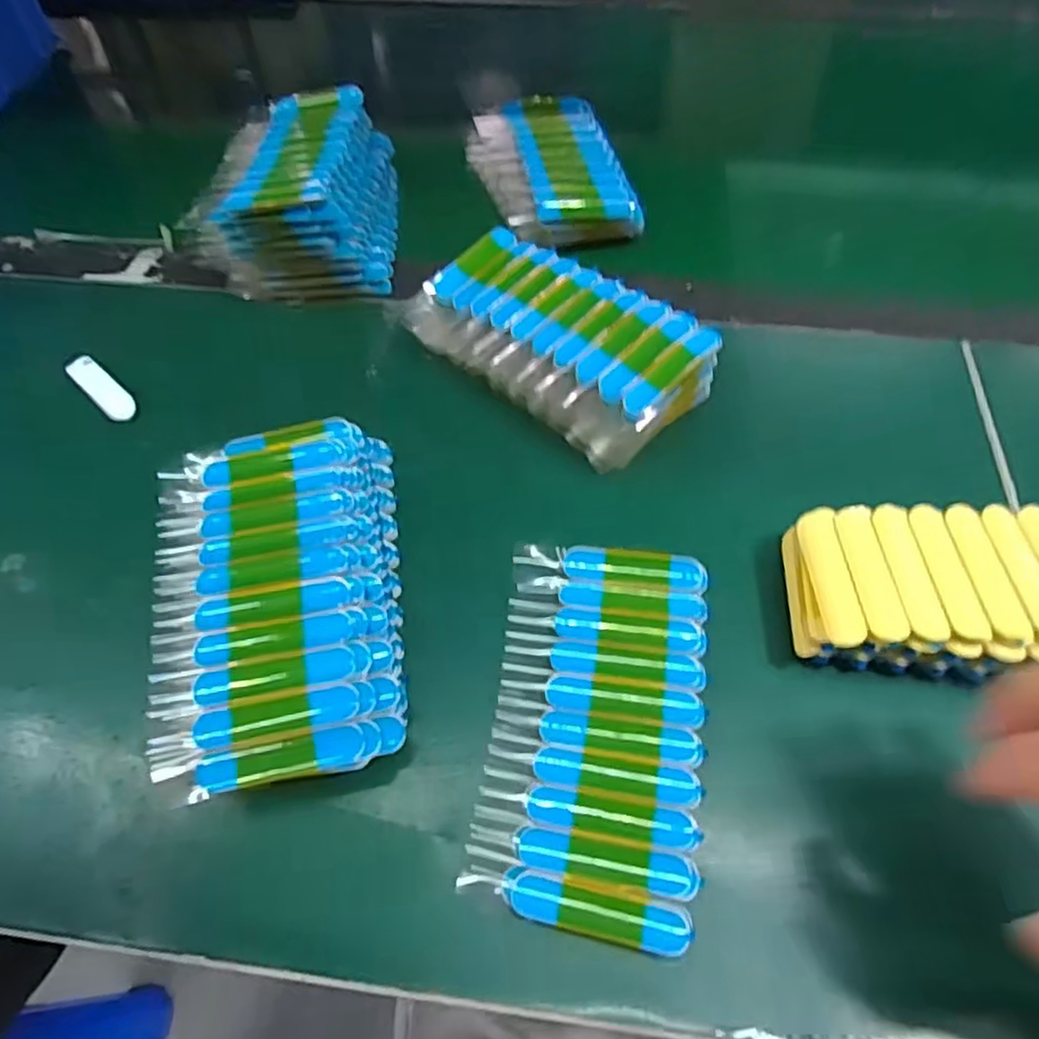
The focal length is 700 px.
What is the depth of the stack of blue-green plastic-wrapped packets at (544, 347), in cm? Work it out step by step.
Edge pixels: (459, 255), (684, 415)
Real size: about 14.9 cm
Size in the image = sqrt((684 - 459)^2 + (415 - 255)^2) = 276 px
Distance = focal length * real size / size in the image = 700 * 14.9 / 276 = 37.8 cm
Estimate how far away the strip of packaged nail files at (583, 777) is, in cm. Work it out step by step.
Edge pixels: (637, 549), (570, 933)
Real size: about 15.7 cm
Size in the image = sqrt((637 - 570)^2 + (933 - 549)^2) = 390 px
Distance = focal length * real size / size in the image = 700 * 15.7 / 390 = 28.2 cm
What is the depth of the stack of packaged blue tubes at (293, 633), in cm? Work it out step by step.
Edge pixels: (276, 429), (276, 783)
Real size: about 15.7 cm
Size in the image = 783 - 429 = 354 px
Distance = focal length * real size / size in the image = 700 * 15.7 / 354 = 31.0 cm
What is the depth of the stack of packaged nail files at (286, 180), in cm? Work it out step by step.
Edge pixels: (171, 231), (398, 229)
Real size: about 14.8 cm
Size in the image = sqrt((398 - 171)^2 + (231 - 229)^2) = 227 px
Distance = focal length * real size / size in the image = 700 * 14.8 / 227 = 45.6 cm
